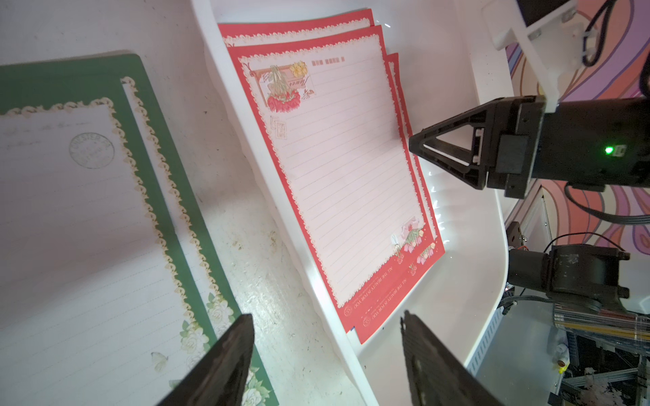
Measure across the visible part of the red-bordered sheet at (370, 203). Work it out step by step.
True size ≈ 27.7 cm
Edges: (305, 41), (406, 293)
Size in pixels = √((406 - 305)² + (293 - 41)²) = 271 px
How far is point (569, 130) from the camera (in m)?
0.168
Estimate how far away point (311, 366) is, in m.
0.206
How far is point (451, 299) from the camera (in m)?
0.277
